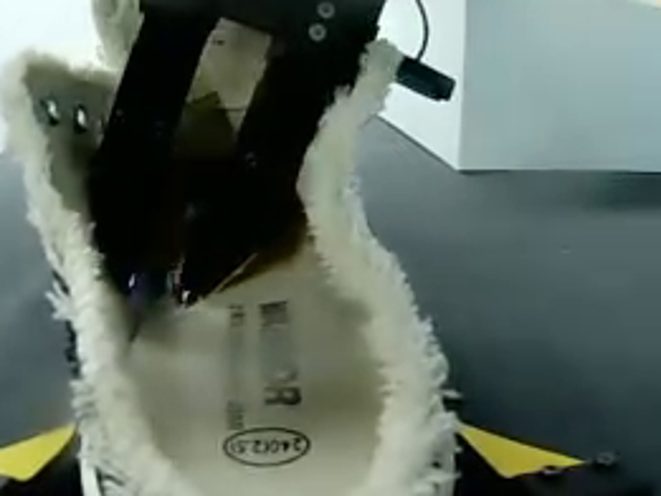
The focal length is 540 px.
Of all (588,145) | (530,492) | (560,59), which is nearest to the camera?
(530,492)

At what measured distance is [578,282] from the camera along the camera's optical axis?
22.1 centimetres

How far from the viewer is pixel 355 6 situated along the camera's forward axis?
0.134 metres

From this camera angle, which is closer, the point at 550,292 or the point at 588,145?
the point at 550,292

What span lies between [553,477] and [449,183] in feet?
0.920

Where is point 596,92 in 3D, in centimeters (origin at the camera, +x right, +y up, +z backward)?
(20.5, 11.7, -35.9)

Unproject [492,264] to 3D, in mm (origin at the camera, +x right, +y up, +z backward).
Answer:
(74, -7, -235)

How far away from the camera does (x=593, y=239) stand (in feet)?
0.873

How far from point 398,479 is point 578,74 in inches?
14.29

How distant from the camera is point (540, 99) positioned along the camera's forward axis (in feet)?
1.164

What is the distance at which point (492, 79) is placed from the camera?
0.343m

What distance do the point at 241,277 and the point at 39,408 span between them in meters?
0.076

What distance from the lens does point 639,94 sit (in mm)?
366

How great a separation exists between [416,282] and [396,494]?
14.9 cm

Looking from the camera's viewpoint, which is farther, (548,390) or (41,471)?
(548,390)

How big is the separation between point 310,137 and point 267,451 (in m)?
0.095

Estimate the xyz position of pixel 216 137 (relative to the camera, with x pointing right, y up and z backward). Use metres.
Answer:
(-0.037, 0.036, -0.170)

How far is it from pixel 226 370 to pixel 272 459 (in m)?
0.034

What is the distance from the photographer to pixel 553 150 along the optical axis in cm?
37.4

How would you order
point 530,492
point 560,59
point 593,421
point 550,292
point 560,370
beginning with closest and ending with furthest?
point 530,492, point 593,421, point 560,370, point 550,292, point 560,59

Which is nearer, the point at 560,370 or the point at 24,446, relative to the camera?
the point at 24,446

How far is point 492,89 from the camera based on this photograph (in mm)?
346

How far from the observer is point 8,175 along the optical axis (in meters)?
0.359
